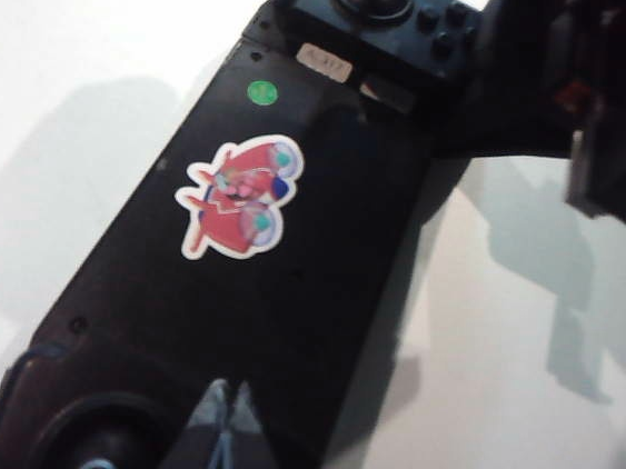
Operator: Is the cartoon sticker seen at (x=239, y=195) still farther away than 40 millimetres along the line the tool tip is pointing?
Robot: yes
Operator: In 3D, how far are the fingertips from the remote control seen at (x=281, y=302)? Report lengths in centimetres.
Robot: From the end effector fingertips to the remote control seen at (x=281, y=302) it is 5.1 centimetres.
